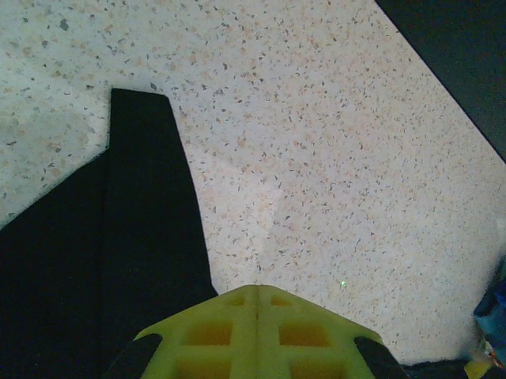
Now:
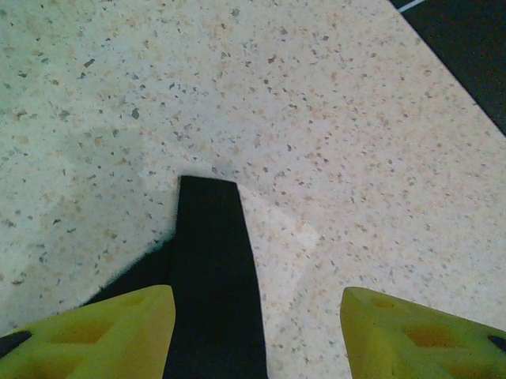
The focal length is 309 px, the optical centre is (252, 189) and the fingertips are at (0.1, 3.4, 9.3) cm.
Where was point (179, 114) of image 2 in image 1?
[110, 27]
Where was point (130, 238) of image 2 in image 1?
[75, 151]
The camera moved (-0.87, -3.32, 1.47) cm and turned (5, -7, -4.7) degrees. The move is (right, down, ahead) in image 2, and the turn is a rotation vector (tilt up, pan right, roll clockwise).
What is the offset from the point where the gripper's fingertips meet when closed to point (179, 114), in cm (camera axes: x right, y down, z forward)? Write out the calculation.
Match in image 1: (110, 27)
Lens distortion: small
Corrected for the turn = (110, 27) rotated by (-5, 7, 4.7) degrees = (169, 57)
Parallax in y = 57 - 114 = -57 px
Pixels from centre = 57 - 189 = -132 px
Depth = (focal length × move down - pixels from centre × move ahead) / parallax = (309 × (-3.32) - (-132) × 1.47) / (-57) = (-1025.88 - (-194.04)) / (-57) = -831.84 / (-57) = 14.6 cm
Right of the camera = (x - centre x) × depth / focal length = (179 - 252) × 14.6 / 309 = -3.4 cm
Down from the camera = (y - centre y) × depth / focal length = (114 - 189) × 14.6 / 309 = -3.5 cm
Offset = (right, down, depth) - fingertips = (-3.4, -3.5, 14.6) - (0.1, 3.4, 9.3) = (-3.5, -6.9, 5.3) cm
Between the fingers? no
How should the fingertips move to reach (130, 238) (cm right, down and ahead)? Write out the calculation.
Match in image 1: (75, 151)
Lens distortion: small
Corrected for the turn = (75, 151) rotated by (-5, 7, 4.7) degrees = (126, 168)
Parallax in y = 168 - 238 = -70 px
Pixels from centre = 168 - 189 = -21 px
Depth = (focal length × move down - pixels from centre × move ahead) / parallax = (309 × (-3.32) - (-21) × 1.47) / (-70) = (-1025.88 - (-30.87)) / (-70) = -995.01 / (-70) = 14.2 cm
Right of the camera = (x - centre x) × depth / focal length = (130 - 252) × 14.2 / 309 = -5.6 cm
Down from the camera = (y - centre y) × depth / focal length = (238 - 189) × 14.2 / 309 = 2.3 cm
Offset = (right, down, depth) - fingertips = (-5.6, 2.3, 14.2) - (0.1, 3.4, 9.3) = (-5.7, -1.1, 4.9) cm
Between the fingers? no
